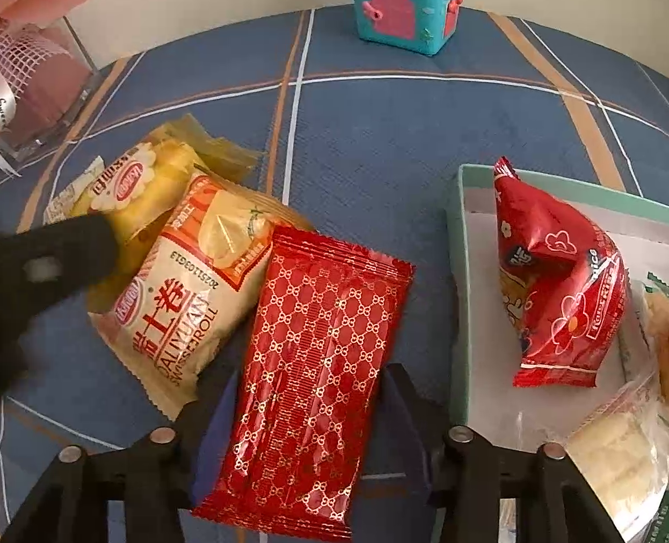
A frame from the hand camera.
**Which would the camera see as farther away: point (442, 495) or point (474, 418)? Tell me briefly.**
It would be point (474, 418).

**Can you estimate how far the red patterned packet at (308, 379) is from the tray at (457, 250)? Tell me briefly.**
Somewhere around 73 mm.

**Tell me the distance from the camera to the red patterned packet at (308, 379). Tell me briefly.**
About 109 mm from the camera.

**Give me the direct distance from point (345, 433) to point (92, 129). Tell me briefly.**
Straight line: 308 mm.

**Point (111, 264) and point (424, 264): which of them is farther from the lens? Tell me briefly.**
Point (424, 264) sits farther back.

**So is the tray at (457, 250) further from the camera than 200 mm, would you say? (Y/N)**
N

